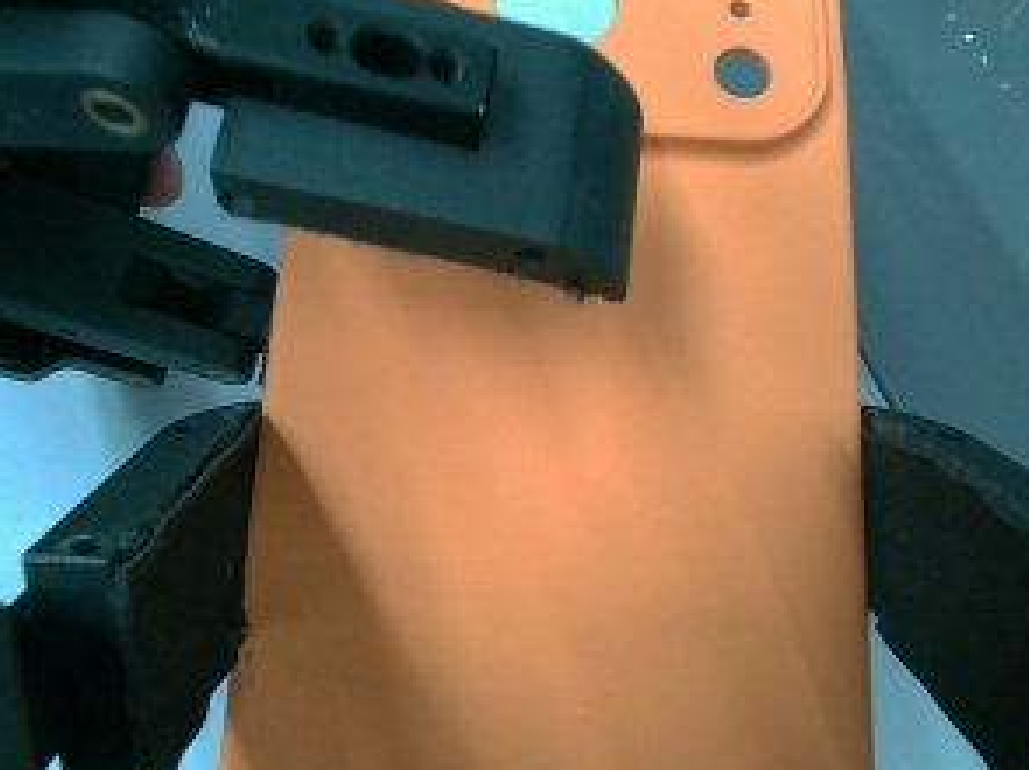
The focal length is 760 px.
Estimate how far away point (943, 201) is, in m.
0.17
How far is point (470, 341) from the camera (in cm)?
8.3
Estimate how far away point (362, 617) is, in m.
0.08
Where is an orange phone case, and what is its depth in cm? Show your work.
Pixel: (561, 495)
Opposite edges: (267, 388), (855, 388)
Size in the image = 855 - 267 = 588 px
Real size ~ 6.4 cm
Distance from the camera = focal length * real size / size in the image = 760 * 6.4 / 588 = 8.3 cm
